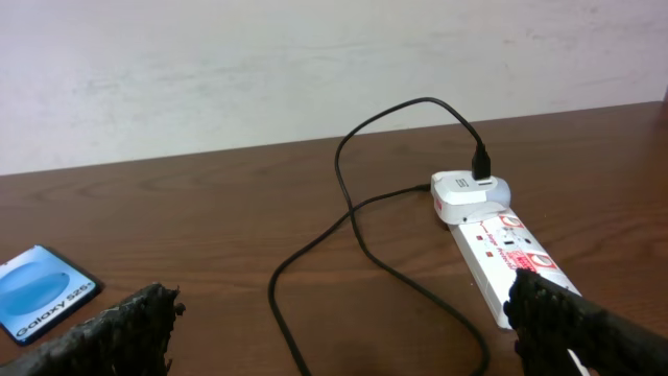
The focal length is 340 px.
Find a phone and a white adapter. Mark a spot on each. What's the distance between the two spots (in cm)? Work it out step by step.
Phone: at (47, 287), depth ≈ 34.8 cm
White adapter: at (470, 198), depth ≈ 31.9 cm
Difference across the image ≈ 43.6 cm
Depth difference = 34.8 − 31.9 = 2.9 cm
Distance = √(difference across the image² + depth difference²) = √(43.6² + 2.9²) = 43.7 cm
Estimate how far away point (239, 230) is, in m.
0.414
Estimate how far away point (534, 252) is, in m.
0.290
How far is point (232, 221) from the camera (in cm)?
43.0
